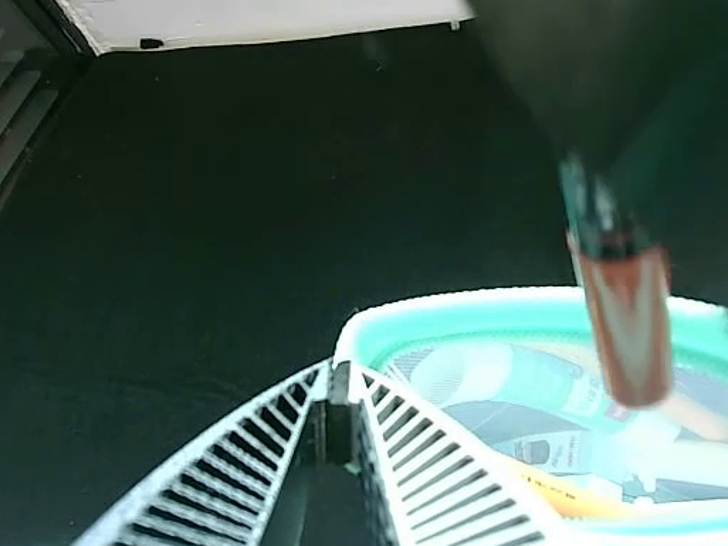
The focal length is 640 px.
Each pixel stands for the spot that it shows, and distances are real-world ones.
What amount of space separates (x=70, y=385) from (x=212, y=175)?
0.159 metres

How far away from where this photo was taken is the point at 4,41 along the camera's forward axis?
1.995 feet

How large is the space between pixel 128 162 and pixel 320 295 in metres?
0.190

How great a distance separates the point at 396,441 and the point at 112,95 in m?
0.471

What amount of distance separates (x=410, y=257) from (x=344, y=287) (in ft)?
0.139

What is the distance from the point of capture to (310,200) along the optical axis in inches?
15.95

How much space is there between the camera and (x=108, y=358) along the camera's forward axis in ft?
1.299

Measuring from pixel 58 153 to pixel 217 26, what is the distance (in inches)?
7.12

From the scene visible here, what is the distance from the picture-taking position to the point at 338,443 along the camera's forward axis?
136 millimetres

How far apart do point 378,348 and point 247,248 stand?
0.245 m

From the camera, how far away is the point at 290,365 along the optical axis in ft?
1.177

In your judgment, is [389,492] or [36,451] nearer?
[389,492]

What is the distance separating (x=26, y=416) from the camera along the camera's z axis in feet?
1.292

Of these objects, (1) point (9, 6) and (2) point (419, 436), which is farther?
(1) point (9, 6)

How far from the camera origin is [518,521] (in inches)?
3.65

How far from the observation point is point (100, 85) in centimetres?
51.6

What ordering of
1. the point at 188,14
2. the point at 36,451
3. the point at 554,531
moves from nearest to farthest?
the point at 554,531
the point at 36,451
the point at 188,14

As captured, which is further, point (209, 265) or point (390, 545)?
point (209, 265)

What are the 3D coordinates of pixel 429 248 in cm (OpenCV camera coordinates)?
(3.7, -1.4, 36.1)

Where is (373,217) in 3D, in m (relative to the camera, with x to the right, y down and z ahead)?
(0.006, -0.033, 0.383)

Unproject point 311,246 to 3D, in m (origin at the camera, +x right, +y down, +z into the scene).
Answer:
(-0.032, -0.016, 0.389)

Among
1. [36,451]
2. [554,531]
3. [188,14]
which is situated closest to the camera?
[554,531]

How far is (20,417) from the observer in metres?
0.394
